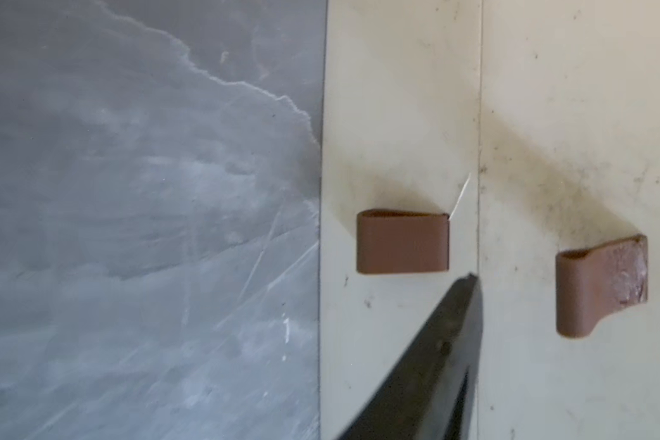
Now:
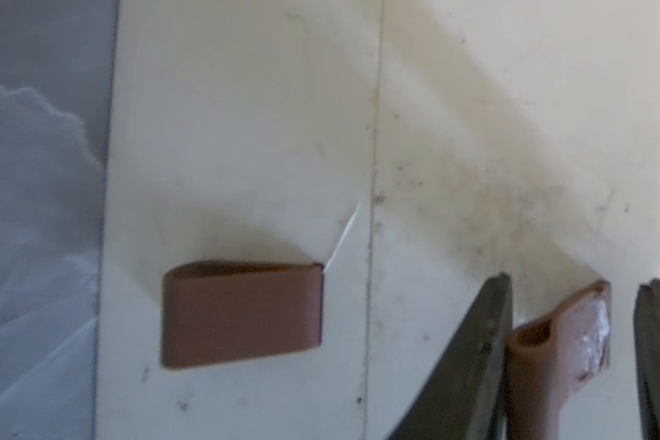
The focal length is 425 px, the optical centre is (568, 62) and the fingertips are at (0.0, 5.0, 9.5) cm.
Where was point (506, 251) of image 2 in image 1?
[570, 209]
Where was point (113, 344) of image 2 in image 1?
[327, 259]
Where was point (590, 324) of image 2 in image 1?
[629, 264]
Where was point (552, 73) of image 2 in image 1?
[596, 79]
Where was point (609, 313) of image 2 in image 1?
[645, 260]
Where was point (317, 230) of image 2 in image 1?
[444, 190]
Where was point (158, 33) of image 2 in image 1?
[347, 59]
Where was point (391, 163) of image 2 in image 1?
[490, 144]
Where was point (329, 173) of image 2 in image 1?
[450, 151]
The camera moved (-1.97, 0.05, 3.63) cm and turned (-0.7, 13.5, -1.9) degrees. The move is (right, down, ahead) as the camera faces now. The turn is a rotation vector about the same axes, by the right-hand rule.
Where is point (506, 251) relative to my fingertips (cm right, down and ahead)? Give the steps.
Match in image 1: (570, 209)
Lens distortion: small
Corrected for the turn = (570, 209) rotated by (0.7, -13.5, 1.9) degrees = (463, 206)
Parallax in y = 206 - 251 = -45 px
Pixels from centre = 206 - 62 = 144 px
Depth = (focal length * move down - pixels from centre * move ahead) / parallax = (425 * 0.05 - 144 * 3.63) / (-45) = (21.25 - 522.72) / (-45) = -501.47 / (-45) = 11.1 cm
Right of the camera: about -1.6 cm
Down from the camera: about 4.7 cm
Offset = (right, down, depth) - fingertips = (-1.6, 4.7, 11.1) - (0.0, 5.0, 9.5) = (-1.6, -0.3, 1.6) cm
Between the fingers? no
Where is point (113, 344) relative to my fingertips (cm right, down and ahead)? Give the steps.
Match in image 1: (327, 259)
Lens distortion: small
Corrected for the turn = (327, 259) rotated by (0.7, -13.5, 1.9) degrees = (165, 278)
Parallax in y = 278 - 344 = -66 px
Pixels from centre = 278 - 62 = 216 px
Depth = (focal length * move down - pixels from centre * move ahead) / parallax = (425 * 0.05 - 216 * 3.63) / (-66) = (21.25 - 784.08) / (-66) = -762.83 / (-66) = 11.6 cm
Right of the camera: about -12.5 cm
Down from the camera: about 7.2 cm
Offset = (right, down, depth) - fingertips = (-12.5, 7.2, 11.6) - (0.0, 5.0, 9.5) = (-12.5, 2.2, 2.1) cm
Between the fingers? no
